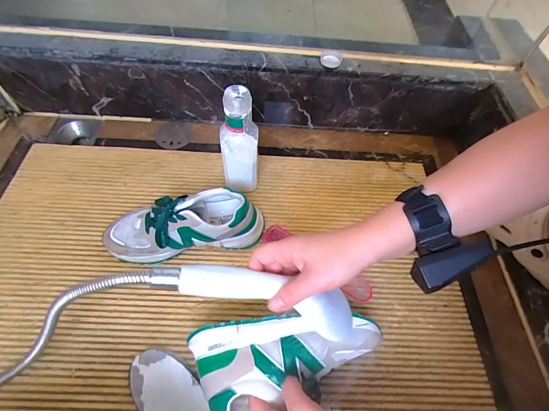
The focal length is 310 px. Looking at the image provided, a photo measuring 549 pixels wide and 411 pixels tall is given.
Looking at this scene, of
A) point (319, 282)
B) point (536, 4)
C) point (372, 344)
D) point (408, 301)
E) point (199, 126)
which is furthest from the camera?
point (536, 4)

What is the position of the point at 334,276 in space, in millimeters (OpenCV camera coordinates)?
(58, 68, 298)

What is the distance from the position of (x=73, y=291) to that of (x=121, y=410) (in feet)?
0.652

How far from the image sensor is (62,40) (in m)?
0.536

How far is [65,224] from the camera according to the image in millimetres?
519

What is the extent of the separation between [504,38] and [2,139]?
1.066 m

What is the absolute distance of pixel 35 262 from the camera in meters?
0.482

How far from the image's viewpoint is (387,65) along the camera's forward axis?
597 mm

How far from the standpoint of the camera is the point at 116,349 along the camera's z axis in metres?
0.427

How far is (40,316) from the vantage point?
1.450 ft

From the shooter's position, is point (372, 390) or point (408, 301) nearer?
point (372, 390)

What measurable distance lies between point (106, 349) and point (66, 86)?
0.487 m

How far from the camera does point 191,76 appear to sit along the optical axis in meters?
0.586

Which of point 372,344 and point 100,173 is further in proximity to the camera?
point 100,173

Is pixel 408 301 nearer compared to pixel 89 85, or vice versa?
pixel 408 301

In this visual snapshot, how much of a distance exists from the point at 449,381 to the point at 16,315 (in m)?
0.617

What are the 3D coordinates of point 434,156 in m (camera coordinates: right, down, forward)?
(0.352, -0.109, 0.681)

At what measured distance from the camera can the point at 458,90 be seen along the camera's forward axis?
61.5 cm

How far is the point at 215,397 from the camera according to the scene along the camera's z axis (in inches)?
13.91

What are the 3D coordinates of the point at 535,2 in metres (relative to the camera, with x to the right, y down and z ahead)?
(1.000, -0.778, 1.188)

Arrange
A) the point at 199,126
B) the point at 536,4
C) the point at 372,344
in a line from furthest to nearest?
the point at 536,4
the point at 199,126
the point at 372,344

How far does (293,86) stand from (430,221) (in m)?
0.415

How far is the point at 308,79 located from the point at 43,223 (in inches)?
20.88
